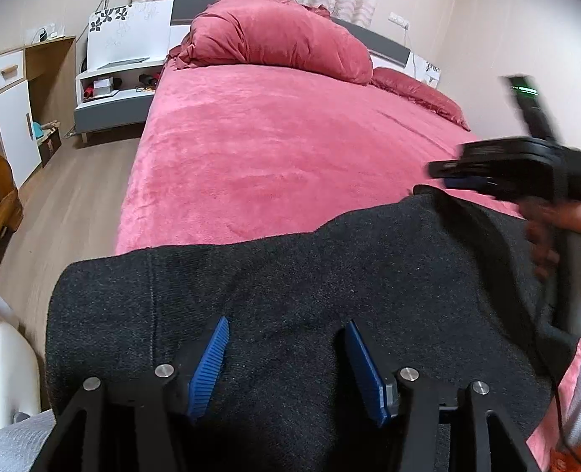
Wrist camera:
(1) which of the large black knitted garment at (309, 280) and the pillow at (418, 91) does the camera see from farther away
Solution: The pillow.
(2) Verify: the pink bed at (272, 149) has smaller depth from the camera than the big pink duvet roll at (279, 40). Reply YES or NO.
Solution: YES.
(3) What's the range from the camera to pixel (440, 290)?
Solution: 151 mm.
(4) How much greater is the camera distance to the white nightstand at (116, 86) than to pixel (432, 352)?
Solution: 971 mm.
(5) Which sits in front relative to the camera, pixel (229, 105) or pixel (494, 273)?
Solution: Pixel (494, 273).
